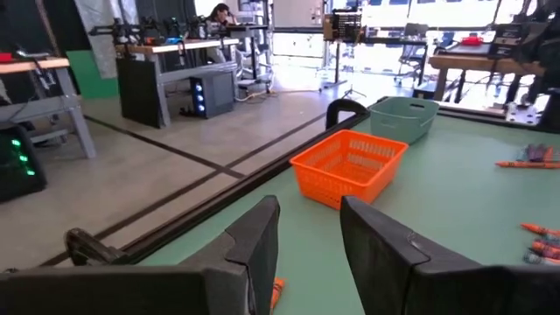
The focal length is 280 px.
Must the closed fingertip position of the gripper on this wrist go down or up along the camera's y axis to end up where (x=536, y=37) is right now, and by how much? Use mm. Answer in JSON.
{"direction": "up", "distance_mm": 229}

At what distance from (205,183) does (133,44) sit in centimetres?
202.7

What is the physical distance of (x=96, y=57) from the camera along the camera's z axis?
166.20 inches

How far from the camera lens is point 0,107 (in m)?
1.93

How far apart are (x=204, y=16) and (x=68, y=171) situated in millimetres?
2235

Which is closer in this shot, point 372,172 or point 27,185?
point 372,172

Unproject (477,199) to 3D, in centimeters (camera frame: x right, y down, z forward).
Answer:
(27.5, 5.6, 39.7)

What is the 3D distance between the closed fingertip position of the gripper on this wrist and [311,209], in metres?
0.28

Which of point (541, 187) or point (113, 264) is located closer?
point (113, 264)

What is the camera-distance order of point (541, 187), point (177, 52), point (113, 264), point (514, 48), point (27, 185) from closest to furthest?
1. point (113, 264)
2. point (541, 187)
3. point (514, 48)
4. point (27, 185)
5. point (177, 52)

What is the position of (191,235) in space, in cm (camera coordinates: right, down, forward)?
(-11.1, 9.2, 34.4)

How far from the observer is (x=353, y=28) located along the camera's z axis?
3.49 meters

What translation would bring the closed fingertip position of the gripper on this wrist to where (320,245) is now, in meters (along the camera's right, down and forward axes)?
(0.034, 0.079, 0.216)

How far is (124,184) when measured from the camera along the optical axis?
6.843 ft

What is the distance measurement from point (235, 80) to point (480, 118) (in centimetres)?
349.2

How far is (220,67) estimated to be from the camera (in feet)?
11.79

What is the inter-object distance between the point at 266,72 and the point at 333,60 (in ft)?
3.49

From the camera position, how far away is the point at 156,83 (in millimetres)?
2990

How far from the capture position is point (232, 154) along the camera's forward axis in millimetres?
2488

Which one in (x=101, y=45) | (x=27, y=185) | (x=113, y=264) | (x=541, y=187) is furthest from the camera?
(x=101, y=45)

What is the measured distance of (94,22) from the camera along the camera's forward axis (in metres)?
3.88

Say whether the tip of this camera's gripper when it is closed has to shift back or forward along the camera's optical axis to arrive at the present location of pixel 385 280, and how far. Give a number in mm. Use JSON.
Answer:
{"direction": "back", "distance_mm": 40}

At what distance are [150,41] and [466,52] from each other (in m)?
2.87

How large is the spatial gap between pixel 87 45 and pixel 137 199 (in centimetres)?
356.4

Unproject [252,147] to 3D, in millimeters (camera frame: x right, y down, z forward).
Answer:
(-277, -119, 2617)

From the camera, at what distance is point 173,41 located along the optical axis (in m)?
3.01

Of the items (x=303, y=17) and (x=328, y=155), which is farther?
(x=303, y=17)
